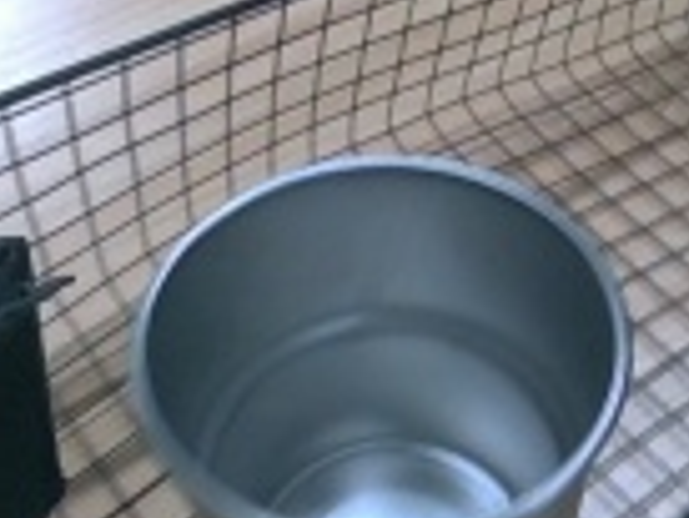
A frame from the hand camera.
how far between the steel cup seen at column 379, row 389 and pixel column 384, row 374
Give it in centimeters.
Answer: 0.4cm
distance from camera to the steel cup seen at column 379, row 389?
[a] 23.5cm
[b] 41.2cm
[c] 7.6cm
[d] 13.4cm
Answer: a
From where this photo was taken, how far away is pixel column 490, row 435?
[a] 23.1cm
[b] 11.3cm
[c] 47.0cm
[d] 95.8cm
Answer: a
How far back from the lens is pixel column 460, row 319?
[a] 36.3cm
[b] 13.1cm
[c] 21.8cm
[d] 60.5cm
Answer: c
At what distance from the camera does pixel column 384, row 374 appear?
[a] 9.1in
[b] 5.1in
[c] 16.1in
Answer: a
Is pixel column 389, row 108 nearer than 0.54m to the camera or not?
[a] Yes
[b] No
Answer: a
